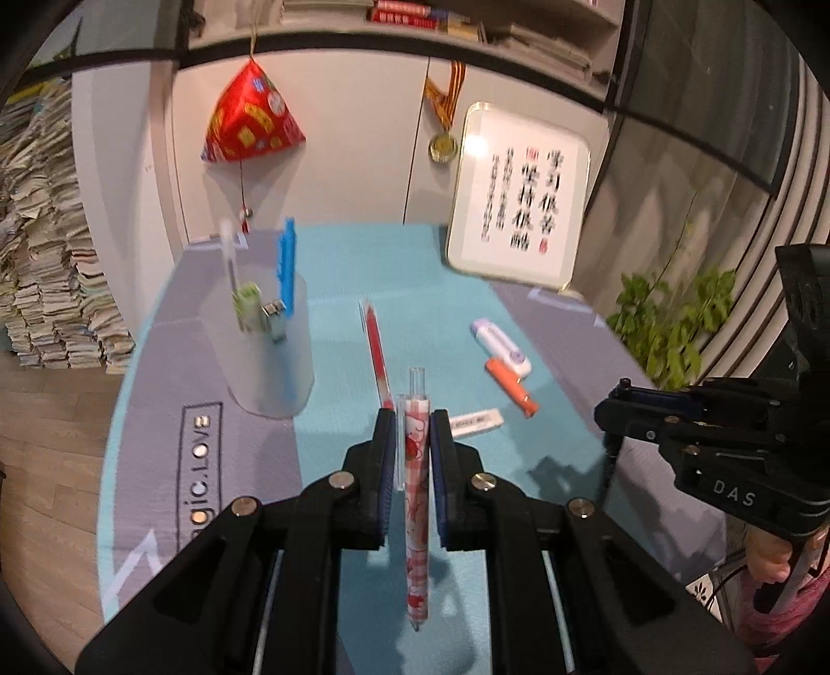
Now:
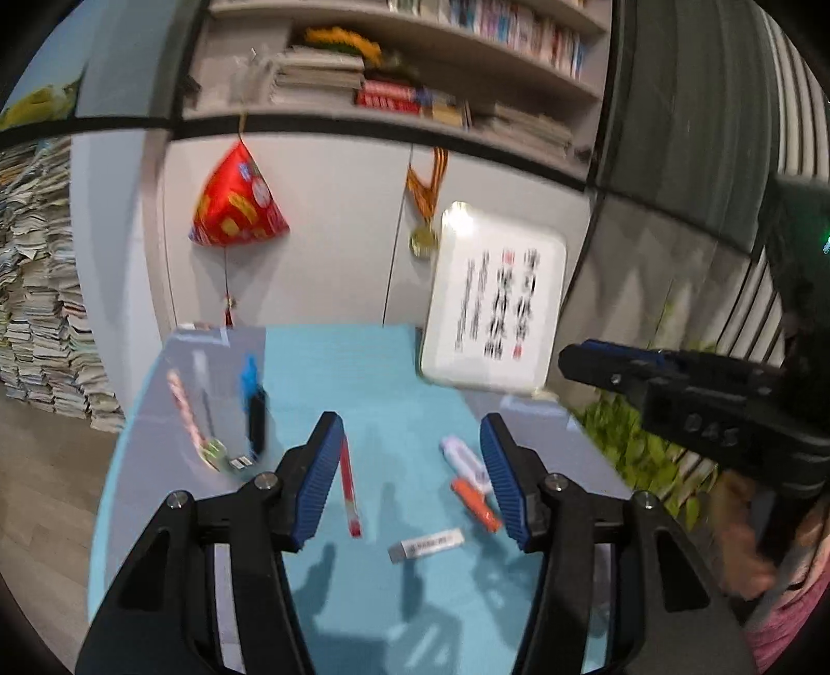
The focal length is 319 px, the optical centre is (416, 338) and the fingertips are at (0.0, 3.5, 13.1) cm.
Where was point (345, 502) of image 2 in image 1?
[377, 381]
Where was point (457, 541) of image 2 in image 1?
[496, 422]
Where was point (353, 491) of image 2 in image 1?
[385, 370]
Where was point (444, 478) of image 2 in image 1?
[477, 359]
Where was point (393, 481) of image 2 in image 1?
[425, 361]
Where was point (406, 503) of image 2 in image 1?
[439, 383]
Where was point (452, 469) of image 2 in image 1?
[485, 350]
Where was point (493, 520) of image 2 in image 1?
[530, 403]
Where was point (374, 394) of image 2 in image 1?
[401, 283]
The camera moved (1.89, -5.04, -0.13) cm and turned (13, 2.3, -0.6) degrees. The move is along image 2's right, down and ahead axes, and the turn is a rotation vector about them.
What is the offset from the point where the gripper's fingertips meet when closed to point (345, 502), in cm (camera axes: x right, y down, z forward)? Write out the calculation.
In image 1: (377, 381)
Lens distortion: too large to triangulate
Depth: about 25.7 cm
Right of the camera: about -6.5 cm
Down from the camera: about 14.9 cm
Offset = (right, down, depth) - fingertips = (-6.5, 14.9, 25.7) - (0.0, 3.5, 13.1) = (-6.5, 11.4, 12.6) cm
Between the fingers? no
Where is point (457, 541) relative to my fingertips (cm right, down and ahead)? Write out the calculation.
In image 1: (496, 422)
Lens distortion: too large to triangulate
Depth: about 23.3 cm
Right of the camera: about 3.5 cm
Down from the camera: about 17.4 cm
Offset = (right, down, depth) - fingertips = (3.5, 17.4, 23.3) - (0.0, 3.5, 13.1) = (3.5, 13.9, 10.2) cm
Between the fingers? no
